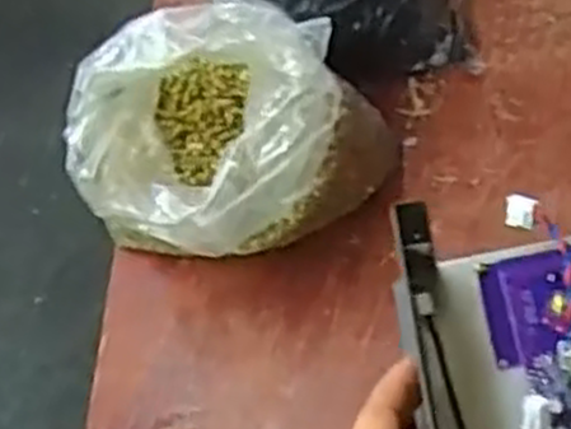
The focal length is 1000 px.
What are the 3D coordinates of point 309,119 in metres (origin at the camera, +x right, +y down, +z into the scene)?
(0.014, -0.052, 0.560)

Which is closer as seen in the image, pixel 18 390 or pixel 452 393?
pixel 452 393

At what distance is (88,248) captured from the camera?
0.732m

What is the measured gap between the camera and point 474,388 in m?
0.438

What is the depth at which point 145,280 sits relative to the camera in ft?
2.162

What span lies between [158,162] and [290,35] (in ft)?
0.392

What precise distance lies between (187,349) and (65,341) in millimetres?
114

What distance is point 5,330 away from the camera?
724mm

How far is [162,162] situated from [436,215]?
0.565 feet

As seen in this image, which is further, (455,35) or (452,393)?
(455,35)

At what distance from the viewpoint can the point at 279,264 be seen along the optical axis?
2.148ft

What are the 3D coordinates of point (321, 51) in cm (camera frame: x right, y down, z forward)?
(2.1, -9.0, 57.1)

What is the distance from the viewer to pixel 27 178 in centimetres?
79.2

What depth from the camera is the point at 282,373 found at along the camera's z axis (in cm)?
61.2

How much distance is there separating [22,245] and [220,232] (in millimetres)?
240

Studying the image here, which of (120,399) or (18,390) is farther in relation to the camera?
(18,390)

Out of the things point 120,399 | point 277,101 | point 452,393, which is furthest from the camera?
point 120,399

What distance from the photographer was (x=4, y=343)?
719 mm

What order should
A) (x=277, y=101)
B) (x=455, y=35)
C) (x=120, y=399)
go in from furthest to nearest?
(x=455, y=35) > (x=120, y=399) > (x=277, y=101)

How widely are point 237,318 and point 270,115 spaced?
0.145 m

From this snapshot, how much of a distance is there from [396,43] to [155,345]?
0.249m

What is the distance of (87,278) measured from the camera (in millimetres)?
722

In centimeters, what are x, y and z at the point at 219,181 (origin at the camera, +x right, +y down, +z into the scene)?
(-3.4, -1.8, 56.2)
